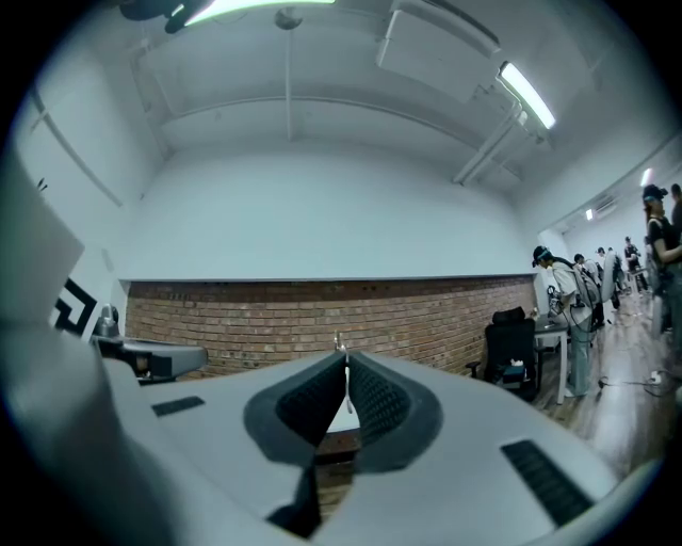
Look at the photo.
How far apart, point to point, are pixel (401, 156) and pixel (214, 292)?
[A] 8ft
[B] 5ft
A
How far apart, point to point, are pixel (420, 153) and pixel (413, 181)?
2ft.
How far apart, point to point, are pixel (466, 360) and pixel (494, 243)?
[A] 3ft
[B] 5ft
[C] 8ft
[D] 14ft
B
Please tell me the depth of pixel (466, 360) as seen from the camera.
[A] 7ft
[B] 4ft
B
